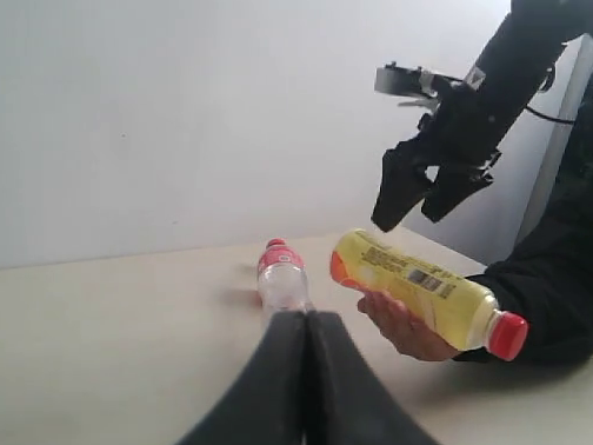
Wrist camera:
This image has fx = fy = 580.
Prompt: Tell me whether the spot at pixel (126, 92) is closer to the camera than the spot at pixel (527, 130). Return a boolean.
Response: True

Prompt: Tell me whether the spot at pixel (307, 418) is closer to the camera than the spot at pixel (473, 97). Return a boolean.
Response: True

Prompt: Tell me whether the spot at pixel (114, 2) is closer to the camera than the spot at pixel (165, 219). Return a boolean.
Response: True

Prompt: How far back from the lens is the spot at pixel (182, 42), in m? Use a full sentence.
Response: Relative to the camera, the spot at pixel (182, 42) sits at a depth of 0.749 meters.

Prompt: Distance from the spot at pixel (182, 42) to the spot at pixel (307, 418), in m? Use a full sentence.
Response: From the spot at pixel (307, 418) to the spot at pixel (182, 42) it is 0.714 meters.

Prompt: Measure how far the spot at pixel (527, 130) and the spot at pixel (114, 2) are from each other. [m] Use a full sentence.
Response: As the crow flies, the spot at pixel (527, 130) to the spot at pixel (114, 2) is 1.066 meters.

